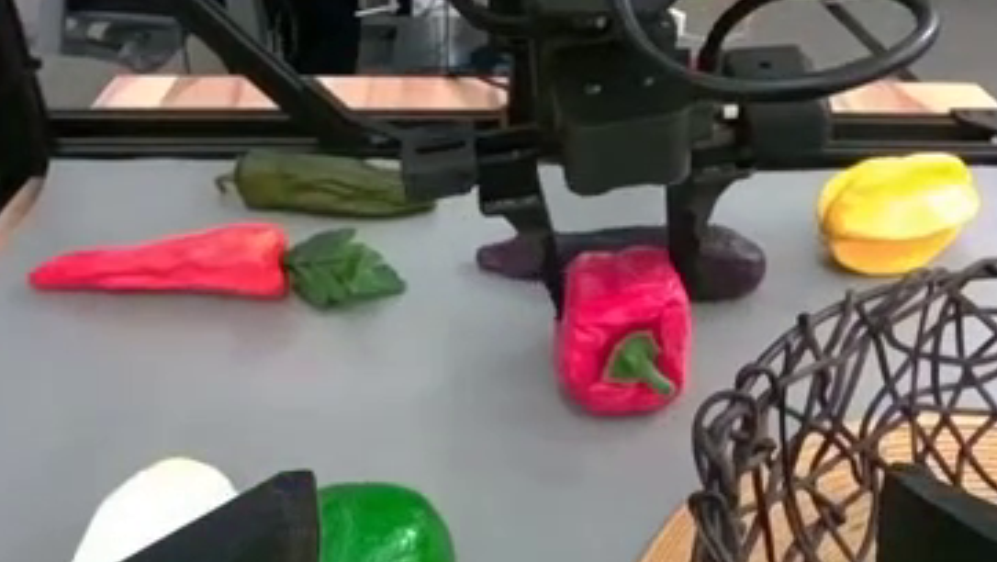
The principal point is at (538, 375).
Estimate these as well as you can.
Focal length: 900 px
Input: Estimate the red pepper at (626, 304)'s position minus the fingertip point, component-wise along the camera axes x forward, y left, z up, in centimetres.
Output: (29.1, -3.2, 4.5)
Input: Describe the dark eggplant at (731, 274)'s position with the gripper's fingertips as the reference point: three values x, y, z in centimetres, camera axes x forward, y left, z up.
Output: (38.7, -10.1, 6.8)
